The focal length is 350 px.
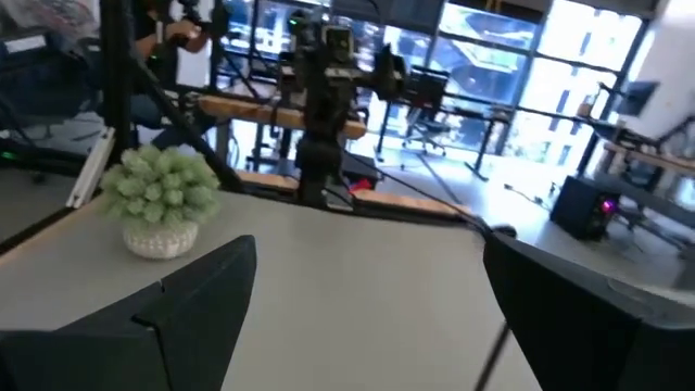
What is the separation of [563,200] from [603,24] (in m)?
2.063

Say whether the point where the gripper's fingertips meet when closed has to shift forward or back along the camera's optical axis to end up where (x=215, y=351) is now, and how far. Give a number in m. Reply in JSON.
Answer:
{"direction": "back", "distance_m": 0.029}

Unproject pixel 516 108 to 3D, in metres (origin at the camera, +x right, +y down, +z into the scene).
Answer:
(1.879, -0.955, 3.887)

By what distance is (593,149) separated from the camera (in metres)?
3.582

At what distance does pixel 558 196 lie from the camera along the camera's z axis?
308.5cm

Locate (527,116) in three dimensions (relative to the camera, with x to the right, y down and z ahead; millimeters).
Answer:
(2008, -863, 3904)

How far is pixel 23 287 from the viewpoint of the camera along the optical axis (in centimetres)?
38.9

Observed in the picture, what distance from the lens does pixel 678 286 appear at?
7.717 feet

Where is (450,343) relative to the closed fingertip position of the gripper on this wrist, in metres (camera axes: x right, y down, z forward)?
(0.116, 0.162, 0.319)

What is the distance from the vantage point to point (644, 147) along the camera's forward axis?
2625 mm

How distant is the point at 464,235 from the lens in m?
0.720

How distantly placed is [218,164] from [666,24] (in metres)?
4.529

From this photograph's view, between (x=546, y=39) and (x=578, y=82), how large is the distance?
584 millimetres

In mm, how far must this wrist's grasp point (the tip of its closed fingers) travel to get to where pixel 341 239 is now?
507

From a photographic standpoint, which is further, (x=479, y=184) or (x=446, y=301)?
(x=479, y=184)

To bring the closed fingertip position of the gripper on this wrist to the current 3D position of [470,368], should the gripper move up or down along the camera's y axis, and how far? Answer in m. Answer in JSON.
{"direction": "down", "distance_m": 0.177}

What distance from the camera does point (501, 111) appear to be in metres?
3.906

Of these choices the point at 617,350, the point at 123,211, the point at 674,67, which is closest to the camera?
the point at 617,350

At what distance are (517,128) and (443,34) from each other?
1.323m

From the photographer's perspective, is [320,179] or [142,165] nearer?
[142,165]

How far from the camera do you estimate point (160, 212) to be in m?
0.433

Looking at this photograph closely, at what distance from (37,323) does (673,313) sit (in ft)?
1.564

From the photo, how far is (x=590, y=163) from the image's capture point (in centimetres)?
361.0

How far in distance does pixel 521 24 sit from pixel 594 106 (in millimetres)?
1120

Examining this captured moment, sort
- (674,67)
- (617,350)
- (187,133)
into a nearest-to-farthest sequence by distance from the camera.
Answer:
(617,350) → (187,133) → (674,67)

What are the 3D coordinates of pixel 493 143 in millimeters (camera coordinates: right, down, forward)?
(1633, -562, 3910)
